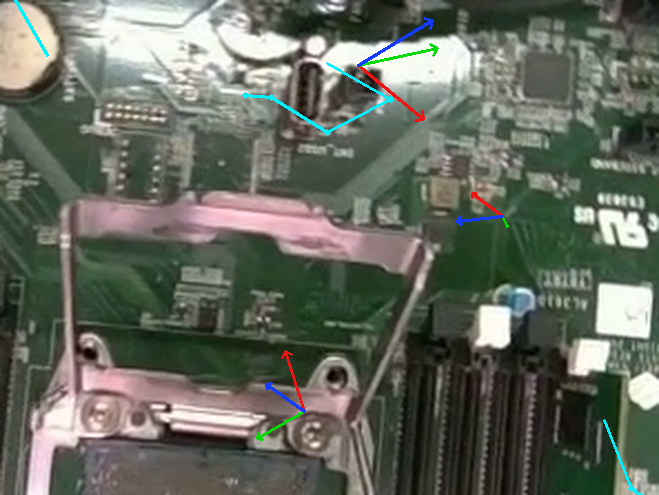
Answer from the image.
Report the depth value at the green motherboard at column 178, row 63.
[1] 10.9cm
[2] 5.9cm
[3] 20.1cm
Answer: [3] 20.1cm
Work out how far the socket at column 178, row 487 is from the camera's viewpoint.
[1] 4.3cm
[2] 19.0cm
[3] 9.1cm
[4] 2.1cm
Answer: [2] 19.0cm
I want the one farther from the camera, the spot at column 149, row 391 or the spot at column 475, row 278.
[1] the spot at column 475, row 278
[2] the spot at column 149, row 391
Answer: [1] the spot at column 475, row 278
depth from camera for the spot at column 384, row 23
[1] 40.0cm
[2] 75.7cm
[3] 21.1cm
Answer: [3] 21.1cm
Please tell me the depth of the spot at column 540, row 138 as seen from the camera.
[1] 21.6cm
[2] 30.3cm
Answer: [1] 21.6cm
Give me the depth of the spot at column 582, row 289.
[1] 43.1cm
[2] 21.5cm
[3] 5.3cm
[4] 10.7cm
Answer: [2] 21.5cm
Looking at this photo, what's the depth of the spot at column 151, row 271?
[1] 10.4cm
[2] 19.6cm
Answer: [2] 19.6cm
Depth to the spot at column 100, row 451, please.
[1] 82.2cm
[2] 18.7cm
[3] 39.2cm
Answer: [2] 18.7cm
